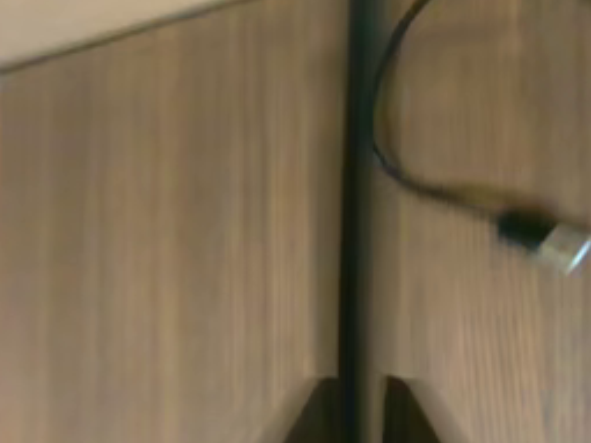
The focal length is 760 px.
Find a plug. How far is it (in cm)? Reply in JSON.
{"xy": [555, 242], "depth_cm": 25.3}
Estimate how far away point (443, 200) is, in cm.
28.2
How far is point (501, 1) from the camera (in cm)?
27.2
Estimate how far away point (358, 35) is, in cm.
31.0
